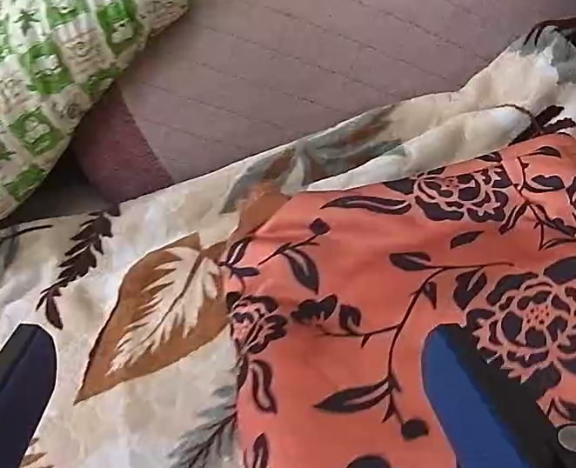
> Which is closer: the spot at pixel (x=199, y=424), the spot at pixel (x=121, y=256)?
The spot at pixel (x=199, y=424).
> Find the depth of the spot at pixel (x=44, y=154). A rough figure will do.
Around 43 cm.
> From the camera, how far is the spot at pixel (x=149, y=115)? A rough figure will do.
Around 47 cm.
> Looking at this photo, what's the depth of the spot at pixel (x=131, y=135)? A rough figure will do.
Around 48 cm.
> How far back from the lens is the spot at pixel (x=159, y=94)? A rough figure will do.
Around 47 cm.
> Is it more than 80 cm from the camera to the spot at pixel (x=210, y=81)? Yes or no?
No.
